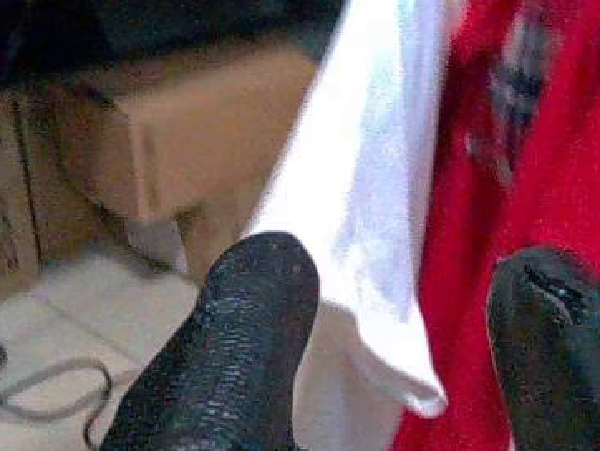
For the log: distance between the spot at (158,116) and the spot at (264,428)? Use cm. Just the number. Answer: 115.9
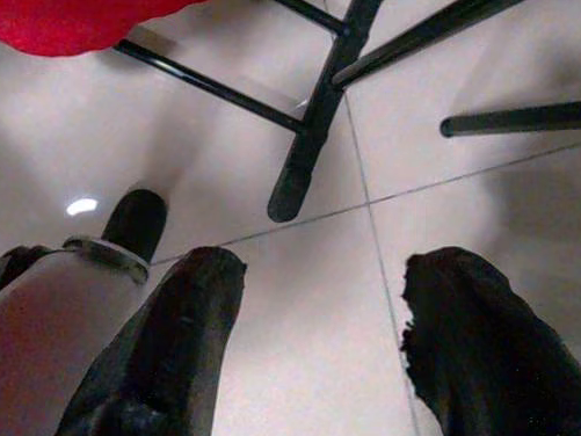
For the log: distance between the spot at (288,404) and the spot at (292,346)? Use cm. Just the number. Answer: 9.1
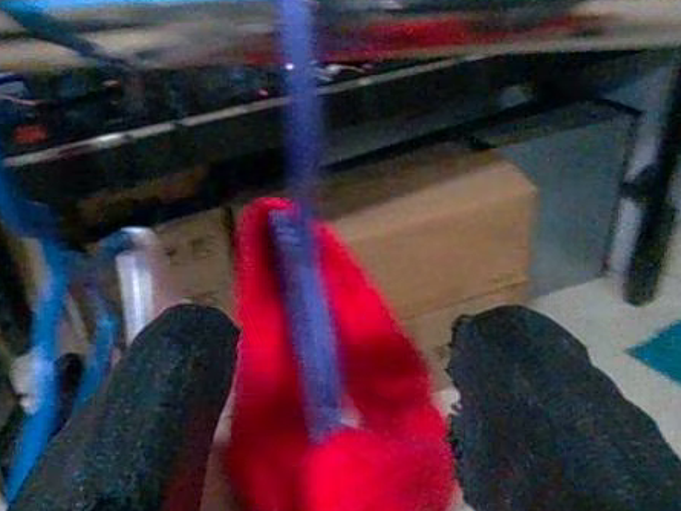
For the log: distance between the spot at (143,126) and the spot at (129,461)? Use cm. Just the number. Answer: 77.1
